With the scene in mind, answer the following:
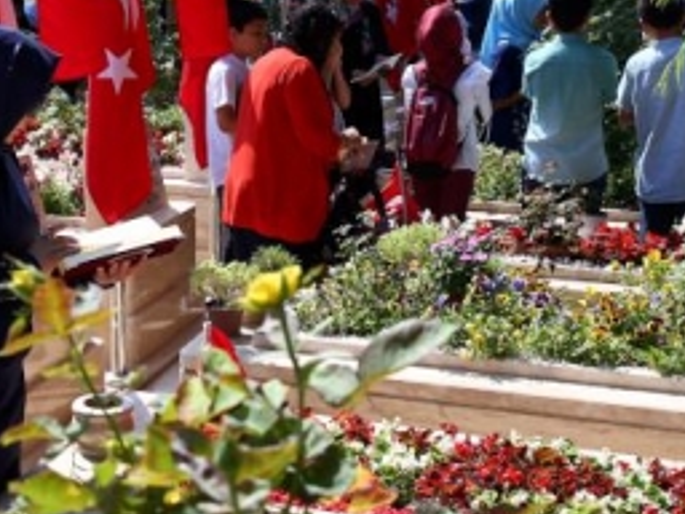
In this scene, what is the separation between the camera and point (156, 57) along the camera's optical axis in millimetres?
11613

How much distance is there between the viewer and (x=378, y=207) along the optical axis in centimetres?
715

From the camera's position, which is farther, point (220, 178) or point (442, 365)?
point (220, 178)

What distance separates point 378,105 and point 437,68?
0.93 meters

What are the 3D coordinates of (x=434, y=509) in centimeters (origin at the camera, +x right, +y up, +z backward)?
(7, -21, -112)

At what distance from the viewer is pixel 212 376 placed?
3.90ft

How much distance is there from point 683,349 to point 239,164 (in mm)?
1993

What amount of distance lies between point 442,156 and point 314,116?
166 cm

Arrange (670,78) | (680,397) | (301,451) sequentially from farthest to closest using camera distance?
(670,78)
(680,397)
(301,451)

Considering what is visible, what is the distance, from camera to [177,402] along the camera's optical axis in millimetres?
1159

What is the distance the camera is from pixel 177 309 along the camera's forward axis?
6.20 meters

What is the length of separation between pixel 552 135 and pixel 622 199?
1792 millimetres

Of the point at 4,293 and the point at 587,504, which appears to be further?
the point at 587,504

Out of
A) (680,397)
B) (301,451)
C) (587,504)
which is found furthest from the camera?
(680,397)

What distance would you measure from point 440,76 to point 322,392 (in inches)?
237

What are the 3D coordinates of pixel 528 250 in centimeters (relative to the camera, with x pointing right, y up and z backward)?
(88, 3, -659)

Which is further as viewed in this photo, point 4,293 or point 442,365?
point 442,365

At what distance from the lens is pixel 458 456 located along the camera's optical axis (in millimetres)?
4343

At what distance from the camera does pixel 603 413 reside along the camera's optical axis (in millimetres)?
4879

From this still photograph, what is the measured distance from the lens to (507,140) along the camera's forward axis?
9801 mm

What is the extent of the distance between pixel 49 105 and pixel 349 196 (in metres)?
3.64

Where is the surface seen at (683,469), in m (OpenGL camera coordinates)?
(1.06, -0.67, -4.34)

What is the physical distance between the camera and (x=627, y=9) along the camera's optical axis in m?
12.2
